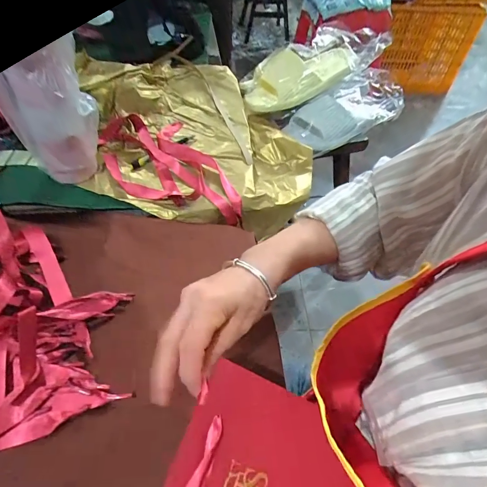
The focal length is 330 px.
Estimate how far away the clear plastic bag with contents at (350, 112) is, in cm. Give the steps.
Endpoints: (297, 141), (395, 83)
True size ≈ 24.6 cm
Size in pixels = √((395 − 297)² + (141 − 83)²) = 114 px
Depth = focal length × true size / size in pixels = 330 × 24.6 / 114 = 71.2 cm
